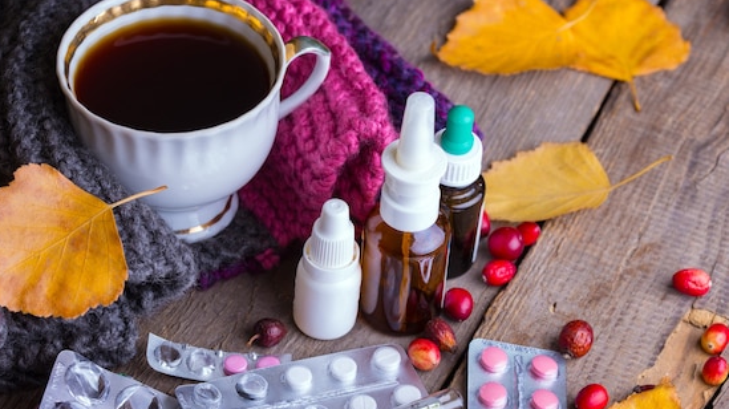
In three-dimensional space, how far apart are the blister pack of pill near (300, 396) and the white dropper bottle near (328, 275) (mm)? Leave out the unit.
=> 47
Report the depth value at the white dropper bottle near (328, 275). I need it in mm. Leave out the unit.
=> 640
distance from camera to the medicine bottle near (405, 230) (mm)? Leave out the unit.
=> 629
Seen from the camera, which is farther off, pixel (631, 137) or the spray nozzle near (413, 169)?
=> pixel (631, 137)
Estimate the real-world distance between the medicine bottle near (405, 230) and the spray nozzle near (413, 169). I need it in mm. Leave out the unit.
=> 26
What is the depth value of the white ceramic cup near (202, 149) (mm)? Leave out the unit.
=> 634
Quick check: how far is the white ceramic cup near (202, 149) from pixel (631, 137) (mm)? Leave out the unit.
=> 213
what depth is the blister pack of pill near (300, 396) at
I need it in mm. Leave out the unit.
=> 640
